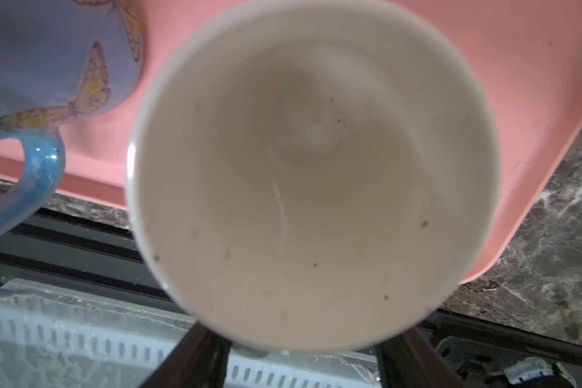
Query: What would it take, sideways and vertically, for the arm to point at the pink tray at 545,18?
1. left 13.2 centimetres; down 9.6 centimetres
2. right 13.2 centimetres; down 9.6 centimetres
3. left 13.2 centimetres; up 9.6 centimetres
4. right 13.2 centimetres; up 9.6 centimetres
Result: 4
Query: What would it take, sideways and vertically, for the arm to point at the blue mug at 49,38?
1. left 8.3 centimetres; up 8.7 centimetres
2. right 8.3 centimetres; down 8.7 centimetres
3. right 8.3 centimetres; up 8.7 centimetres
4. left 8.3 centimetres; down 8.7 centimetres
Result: 1
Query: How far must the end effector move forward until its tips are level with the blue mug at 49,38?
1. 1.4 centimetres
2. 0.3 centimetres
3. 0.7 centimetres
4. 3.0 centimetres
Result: 4
